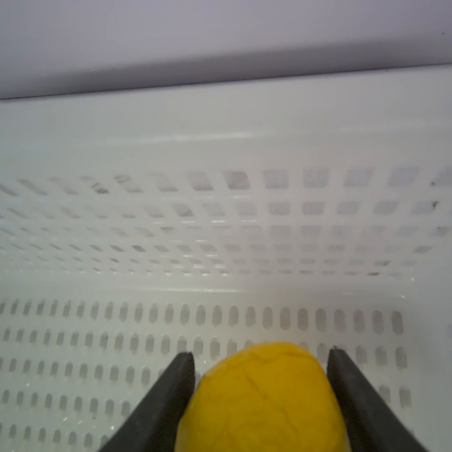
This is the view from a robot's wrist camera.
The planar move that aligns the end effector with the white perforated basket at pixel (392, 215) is 4.5 cm right and 5.1 cm up.
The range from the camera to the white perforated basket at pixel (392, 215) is 8.3 cm.
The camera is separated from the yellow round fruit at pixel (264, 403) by 7.1 cm.
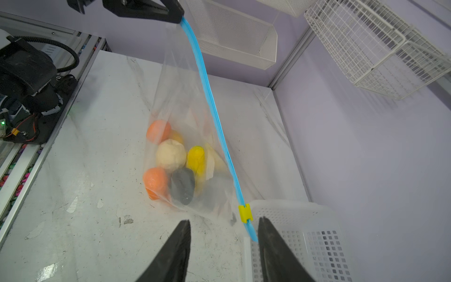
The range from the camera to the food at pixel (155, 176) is 33.0 cm.
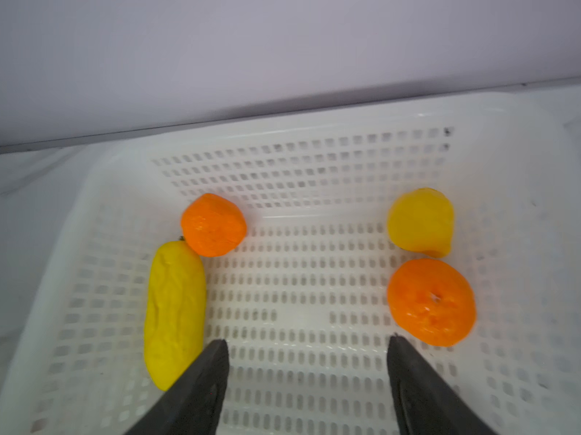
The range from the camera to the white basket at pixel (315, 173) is 22.3 cm.
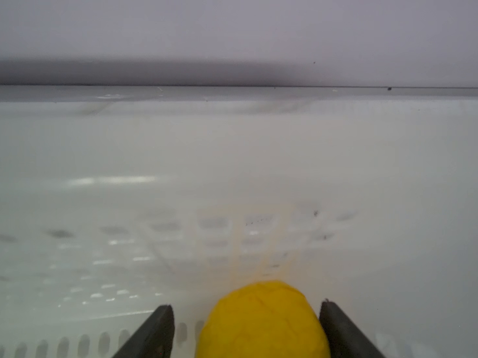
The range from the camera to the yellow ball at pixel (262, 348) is 7.1 cm.
